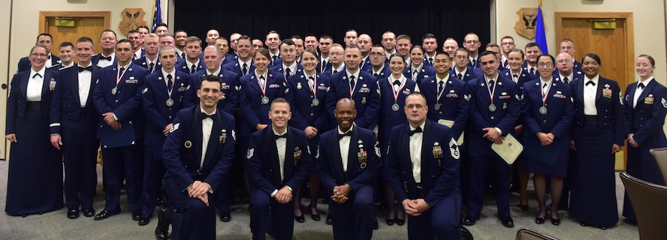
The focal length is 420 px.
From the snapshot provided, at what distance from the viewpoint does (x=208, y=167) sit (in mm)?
3197

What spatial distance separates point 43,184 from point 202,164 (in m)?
2.09

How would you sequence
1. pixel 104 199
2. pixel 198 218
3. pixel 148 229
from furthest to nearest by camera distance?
1. pixel 104 199
2. pixel 148 229
3. pixel 198 218

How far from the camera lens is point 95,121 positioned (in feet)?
13.5

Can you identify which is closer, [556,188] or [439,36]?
[556,188]

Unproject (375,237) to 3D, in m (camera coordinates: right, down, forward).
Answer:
(0.36, 1.01, 3.62)

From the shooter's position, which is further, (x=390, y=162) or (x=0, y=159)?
(x=0, y=159)

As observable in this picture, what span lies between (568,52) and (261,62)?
3791mm

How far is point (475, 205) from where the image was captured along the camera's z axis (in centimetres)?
402

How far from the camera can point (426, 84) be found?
4137mm

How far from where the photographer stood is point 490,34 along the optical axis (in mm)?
7398

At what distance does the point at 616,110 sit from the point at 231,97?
12.0 feet

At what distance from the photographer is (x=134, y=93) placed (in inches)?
156

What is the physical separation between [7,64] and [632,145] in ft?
30.1

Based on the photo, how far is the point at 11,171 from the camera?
408 centimetres

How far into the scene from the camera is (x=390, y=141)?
327 centimetres

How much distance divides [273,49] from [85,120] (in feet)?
7.96

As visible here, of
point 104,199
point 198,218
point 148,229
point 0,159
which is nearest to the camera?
point 198,218

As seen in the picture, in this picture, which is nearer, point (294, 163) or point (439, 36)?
point (294, 163)

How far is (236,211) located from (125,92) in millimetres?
1564

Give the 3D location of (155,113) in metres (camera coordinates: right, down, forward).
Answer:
(-1.64, -0.06, 3.86)

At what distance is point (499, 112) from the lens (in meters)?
4.05

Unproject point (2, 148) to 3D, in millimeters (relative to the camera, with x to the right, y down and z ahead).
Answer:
(-5681, 497, 7219)
